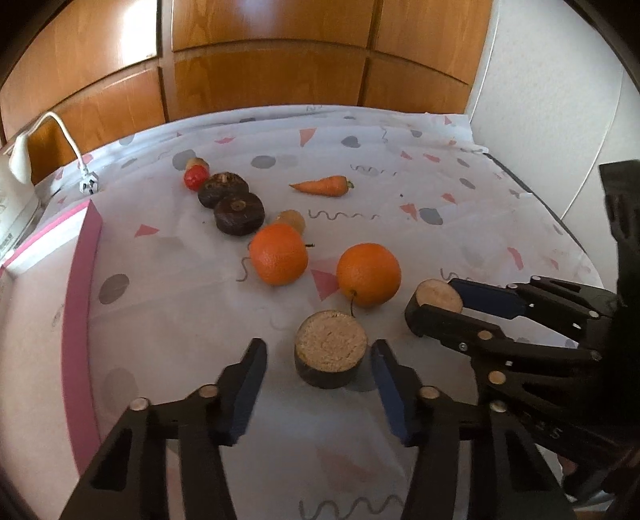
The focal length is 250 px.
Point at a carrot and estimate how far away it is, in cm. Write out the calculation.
Position in the image: (323, 186)
Edge pixels: (302, 193), (351, 183)
Span in the image = √((351 - 302)² + (193 - 183)²) = 50 px
True span ≈ 4.9 cm
Distance from the camera = focal length × true span / span in the image = 250 × 4.9 / 50 = 24.5 cm
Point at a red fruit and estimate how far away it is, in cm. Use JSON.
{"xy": [196, 177], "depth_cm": 21.0}
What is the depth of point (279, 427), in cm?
10.6
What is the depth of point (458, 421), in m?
0.057
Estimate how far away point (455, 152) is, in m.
0.394
